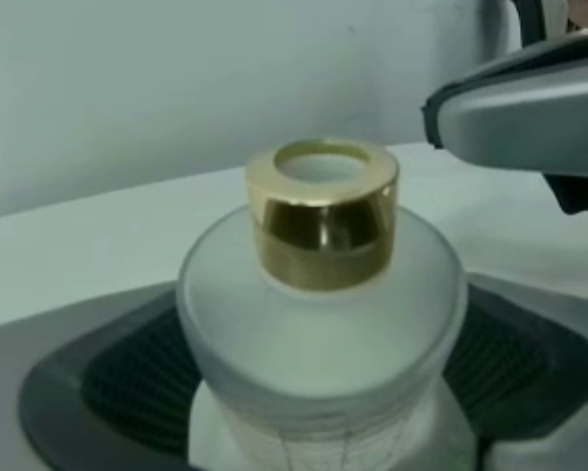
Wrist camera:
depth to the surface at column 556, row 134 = 67 millimeters
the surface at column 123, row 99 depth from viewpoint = 242 millimeters
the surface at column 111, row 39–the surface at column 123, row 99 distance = 53 millimeters
